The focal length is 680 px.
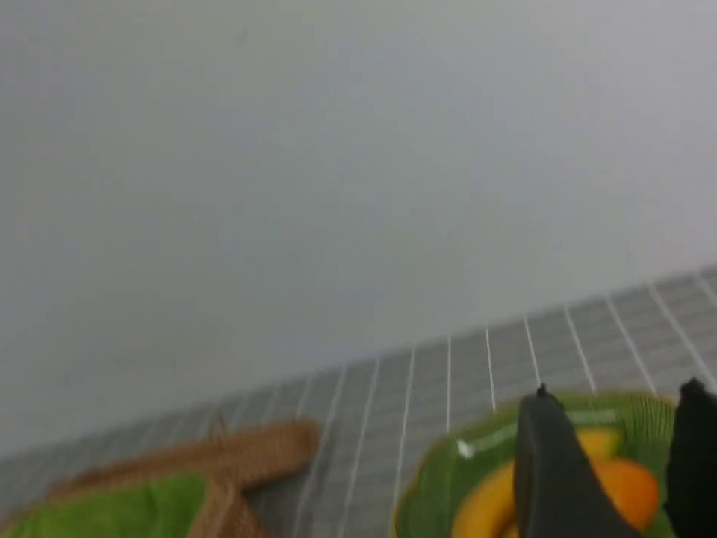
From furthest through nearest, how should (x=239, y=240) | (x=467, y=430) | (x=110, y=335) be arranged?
(x=110, y=335), (x=239, y=240), (x=467, y=430)

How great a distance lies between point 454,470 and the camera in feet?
1.897

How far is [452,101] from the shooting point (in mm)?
682

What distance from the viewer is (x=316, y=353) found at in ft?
2.802

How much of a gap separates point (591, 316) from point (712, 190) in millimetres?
175

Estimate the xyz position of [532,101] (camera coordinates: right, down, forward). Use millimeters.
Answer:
(171, -164, 673)

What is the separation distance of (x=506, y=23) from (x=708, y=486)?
0.607m

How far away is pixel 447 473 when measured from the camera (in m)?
0.575

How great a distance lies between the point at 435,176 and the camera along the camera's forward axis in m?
0.721

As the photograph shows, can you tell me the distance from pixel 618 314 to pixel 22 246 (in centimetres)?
70.1

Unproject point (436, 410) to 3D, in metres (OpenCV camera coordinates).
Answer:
(0.082, 0.149, 0.711)

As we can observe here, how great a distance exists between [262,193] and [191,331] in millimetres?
220

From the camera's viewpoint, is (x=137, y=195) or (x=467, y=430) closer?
(x=467, y=430)

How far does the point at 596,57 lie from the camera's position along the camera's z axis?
64.7 cm

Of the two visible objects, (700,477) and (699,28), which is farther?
(699,28)

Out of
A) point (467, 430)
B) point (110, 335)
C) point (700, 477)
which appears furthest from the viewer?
point (110, 335)

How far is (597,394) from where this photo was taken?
1.858ft

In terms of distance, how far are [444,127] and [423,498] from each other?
0.363 m

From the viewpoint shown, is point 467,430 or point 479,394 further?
point 479,394

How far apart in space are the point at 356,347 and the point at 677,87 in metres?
0.448

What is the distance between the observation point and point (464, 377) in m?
0.739

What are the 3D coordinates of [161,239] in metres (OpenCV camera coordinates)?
(-0.232, -0.035, 0.799)

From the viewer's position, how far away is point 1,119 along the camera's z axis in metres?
0.754
